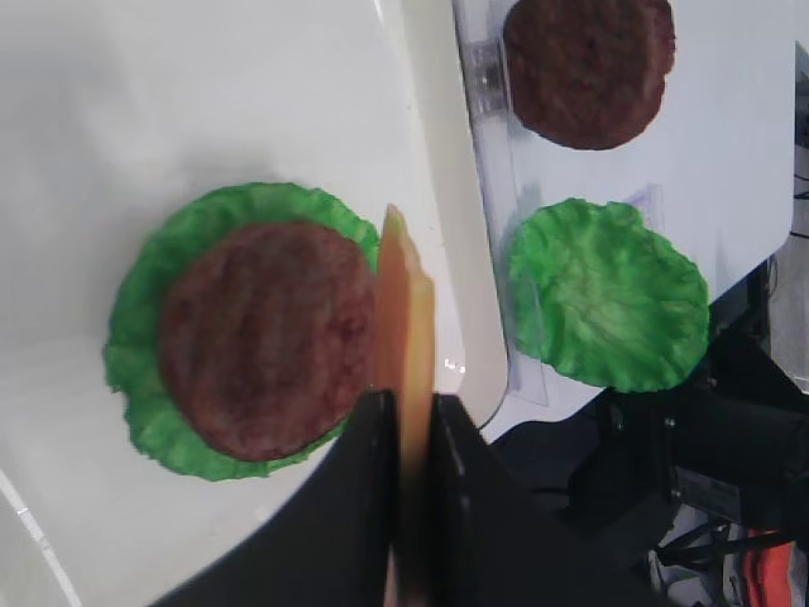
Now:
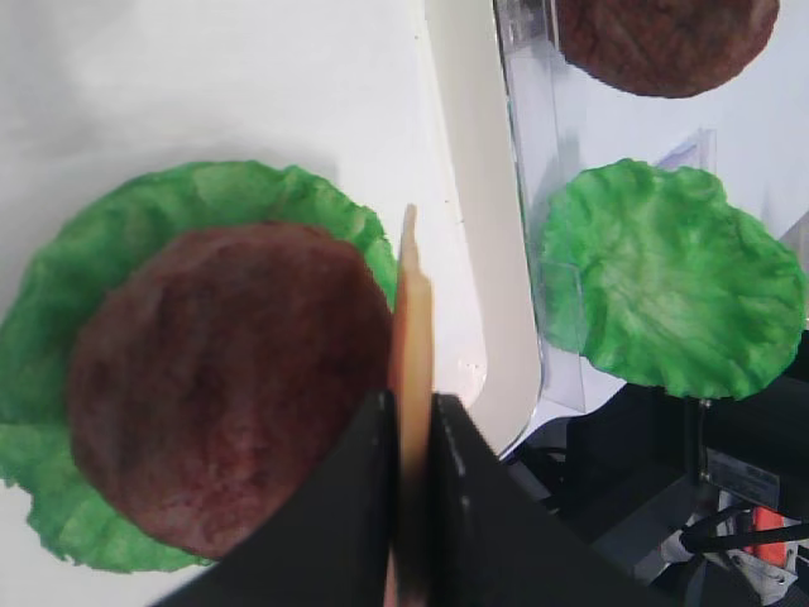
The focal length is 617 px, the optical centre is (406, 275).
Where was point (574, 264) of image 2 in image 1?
[534, 282]
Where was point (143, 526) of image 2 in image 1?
[205, 426]
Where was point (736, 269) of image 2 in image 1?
[656, 281]
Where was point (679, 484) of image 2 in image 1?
[651, 499]
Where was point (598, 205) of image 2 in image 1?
[552, 235]
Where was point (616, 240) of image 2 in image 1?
[567, 263]
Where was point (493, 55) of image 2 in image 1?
[463, 120]
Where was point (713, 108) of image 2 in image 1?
[660, 165]
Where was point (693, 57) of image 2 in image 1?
[608, 119]
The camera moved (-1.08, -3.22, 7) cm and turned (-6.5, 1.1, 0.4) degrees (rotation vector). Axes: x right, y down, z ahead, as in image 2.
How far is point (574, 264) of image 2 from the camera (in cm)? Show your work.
In image 1: (534, 282)
Lens distortion: small
Corrected for the turn = (534, 282) rotated by (6.5, -1.1, -0.4) degrees = (522, 211)
Disparity in y = 211 - 264 = -53 px
Pixels from centre = 211 - 275 = -64 px
Depth = (focal length · move down - pixels from centre · move ahead) / disparity = (617 · (-3.22) - (-64) · 7) / (-53) = (-1986.74 - (-448)) / (-53) = -1538.74 / (-53) = 29.0 cm
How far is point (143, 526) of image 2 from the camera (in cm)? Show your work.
In image 1: (205, 426)
Lens distortion: small
Corrected for the turn = (205, 426) rotated by (6.5, -1.1, -0.4) degrees = (197, 356)
Disparity in y = 356 - 526 = -170 px
Pixels from centre = 356 - 275 = 81 px
Depth = (focal length · move down - pixels from centre · move ahead) / disparity = (617 · (-3.22) - 81 · 7) / (-170) = (-1986.74 - 567) / (-170) = -2553.74 / (-170) = 15.0 cm
